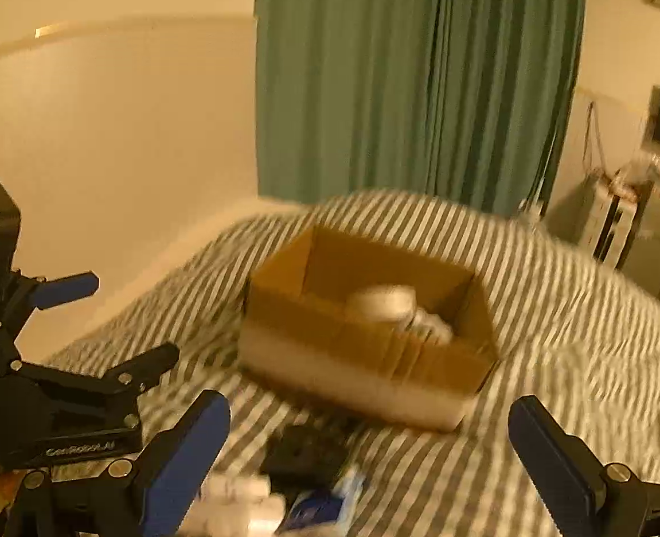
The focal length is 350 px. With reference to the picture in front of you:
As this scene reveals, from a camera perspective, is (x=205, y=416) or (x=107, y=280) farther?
(x=107, y=280)

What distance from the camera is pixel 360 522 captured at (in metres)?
0.209

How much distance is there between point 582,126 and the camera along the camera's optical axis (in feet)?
5.310

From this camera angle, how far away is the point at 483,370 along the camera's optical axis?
0.849 ft

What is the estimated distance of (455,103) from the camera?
2060 mm

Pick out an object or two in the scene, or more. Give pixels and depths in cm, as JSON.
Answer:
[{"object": "striped bed", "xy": [571, 369], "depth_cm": 32.6}]

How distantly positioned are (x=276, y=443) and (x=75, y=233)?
58.9 cm

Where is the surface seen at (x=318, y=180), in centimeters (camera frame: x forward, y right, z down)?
(139.9, -5.0, -35.5)

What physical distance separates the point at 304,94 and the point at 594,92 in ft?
5.701

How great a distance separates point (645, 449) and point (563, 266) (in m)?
0.317

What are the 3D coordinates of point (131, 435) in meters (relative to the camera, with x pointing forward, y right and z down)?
(0.133, -0.096, 0.075)

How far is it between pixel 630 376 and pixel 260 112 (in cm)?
109.9

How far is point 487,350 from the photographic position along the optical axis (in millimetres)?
275

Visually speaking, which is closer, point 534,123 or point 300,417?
point 300,417

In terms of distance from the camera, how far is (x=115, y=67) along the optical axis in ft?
1.742

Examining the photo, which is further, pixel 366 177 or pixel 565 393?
pixel 366 177

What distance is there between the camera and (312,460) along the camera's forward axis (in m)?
0.255

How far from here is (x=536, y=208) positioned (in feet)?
5.139
